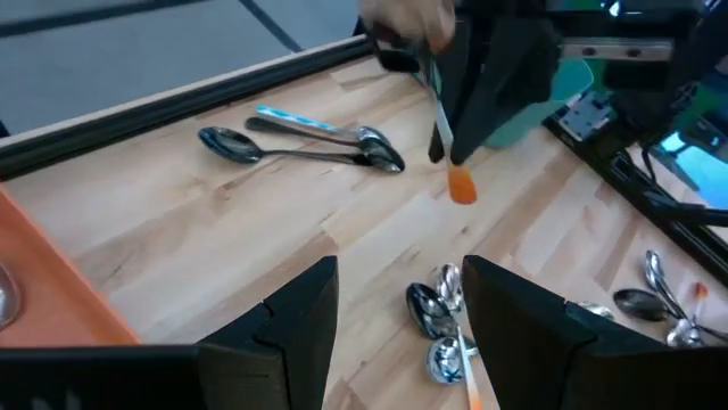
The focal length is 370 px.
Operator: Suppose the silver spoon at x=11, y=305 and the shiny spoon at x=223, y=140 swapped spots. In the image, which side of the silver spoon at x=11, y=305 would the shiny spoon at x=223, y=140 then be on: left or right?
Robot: left
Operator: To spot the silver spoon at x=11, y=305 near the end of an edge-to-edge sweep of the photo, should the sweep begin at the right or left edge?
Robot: right
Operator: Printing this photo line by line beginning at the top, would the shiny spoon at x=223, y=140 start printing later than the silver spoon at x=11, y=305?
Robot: no
